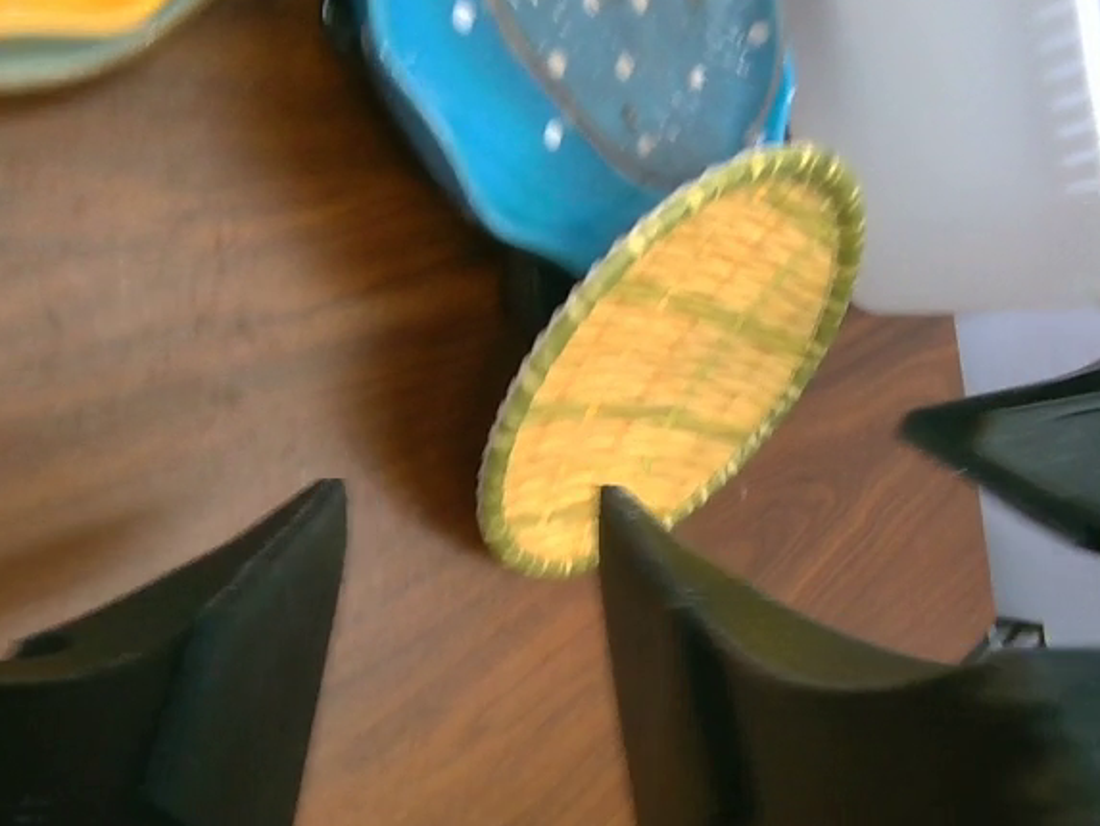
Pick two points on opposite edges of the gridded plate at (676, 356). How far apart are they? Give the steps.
True size ≈ 17.0 cm
Edges: (499, 555), (844, 168)
Size in the image = sqrt((844 - 499)^2 + (555 - 168)^2) = 518 px
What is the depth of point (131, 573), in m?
0.205
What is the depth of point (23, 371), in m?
0.192
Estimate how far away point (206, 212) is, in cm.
22.1
